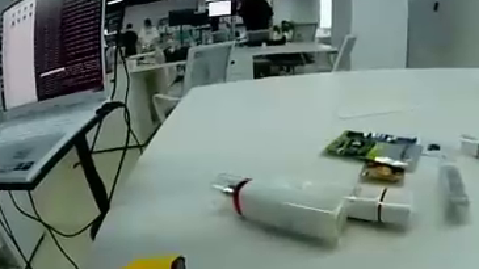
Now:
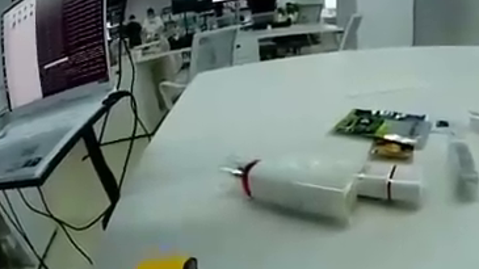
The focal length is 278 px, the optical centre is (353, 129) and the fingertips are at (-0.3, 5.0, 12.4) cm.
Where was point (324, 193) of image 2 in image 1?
[314, 214]
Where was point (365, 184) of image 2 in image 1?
[355, 206]
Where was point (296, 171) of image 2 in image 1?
[287, 191]
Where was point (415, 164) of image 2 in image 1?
[405, 187]
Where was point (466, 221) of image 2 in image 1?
[457, 242]
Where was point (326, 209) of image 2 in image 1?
[315, 230]
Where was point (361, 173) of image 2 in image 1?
[352, 196]
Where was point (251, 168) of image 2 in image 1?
[242, 187]
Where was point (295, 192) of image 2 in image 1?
[285, 212]
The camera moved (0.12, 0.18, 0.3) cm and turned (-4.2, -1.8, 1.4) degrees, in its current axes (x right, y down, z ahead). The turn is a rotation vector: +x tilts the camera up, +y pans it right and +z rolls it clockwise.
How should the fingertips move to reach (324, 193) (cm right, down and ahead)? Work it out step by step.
In image 1: (314, 214)
Lens distortion: small
Without the rotation = (314, 214) rotated by (4.2, 1.8, -1.4) degrees = (325, 193)
Disparity in x = 325 - 324 = 1 px, too small to triangulate
Depth ≈ 27.5 cm
Right of the camera ≈ -2.9 cm
Down from the camera ≈ 6.5 cm
Offset = (right, down, depth) - fingertips = (-2.9, 6.5, 27.5) - (-0.3, 5.0, 12.4) = (-2.6, 1.5, 15.1) cm
If I closed now, would that point be between the fingertips? no
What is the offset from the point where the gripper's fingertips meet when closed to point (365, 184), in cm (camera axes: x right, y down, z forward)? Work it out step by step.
In image 1: (355, 206)
Lens distortion: small
Without the rotation = (355, 206) rotated by (4.2, 1.8, -1.4) degrees = (365, 184)
Disparity in x = 365 - 365 = 0 px, too small to triangulate
Depth ≈ 30.2 cm
Right of the camera ≈ 1.4 cm
Down from the camera ≈ 6.1 cm
Offset = (right, down, depth) - fingertips = (1.4, 6.1, 30.2) - (-0.3, 5.0, 12.4) = (1.7, 1.1, 17.8) cm
If I closed now, would that point be between the fingertips? no
